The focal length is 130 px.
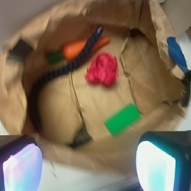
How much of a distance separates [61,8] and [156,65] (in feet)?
0.653

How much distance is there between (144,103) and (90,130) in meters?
0.112

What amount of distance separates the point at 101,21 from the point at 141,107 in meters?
0.170

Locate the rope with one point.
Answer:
(62, 69)

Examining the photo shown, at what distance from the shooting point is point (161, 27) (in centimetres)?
16.5

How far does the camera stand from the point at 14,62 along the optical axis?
15.3 centimetres

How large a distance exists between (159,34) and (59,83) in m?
0.184

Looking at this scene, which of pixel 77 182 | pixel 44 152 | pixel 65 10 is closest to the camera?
pixel 44 152

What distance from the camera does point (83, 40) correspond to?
0.836ft

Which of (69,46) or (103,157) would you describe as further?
(69,46)

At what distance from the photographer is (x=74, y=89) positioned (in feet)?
0.835

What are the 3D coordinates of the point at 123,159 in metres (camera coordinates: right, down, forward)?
(0.032, 0.072, 0.147)

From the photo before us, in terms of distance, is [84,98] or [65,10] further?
[84,98]

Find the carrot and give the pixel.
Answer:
(77,47)

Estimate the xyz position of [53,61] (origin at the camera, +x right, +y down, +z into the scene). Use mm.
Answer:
(-82, -67, 255)

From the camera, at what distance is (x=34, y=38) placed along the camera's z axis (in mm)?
164

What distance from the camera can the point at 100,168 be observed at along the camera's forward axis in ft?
0.407

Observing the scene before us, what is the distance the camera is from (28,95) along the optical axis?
0.248 metres

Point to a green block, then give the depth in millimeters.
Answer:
(122, 119), 234 millimeters

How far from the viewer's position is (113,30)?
26.5 centimetres
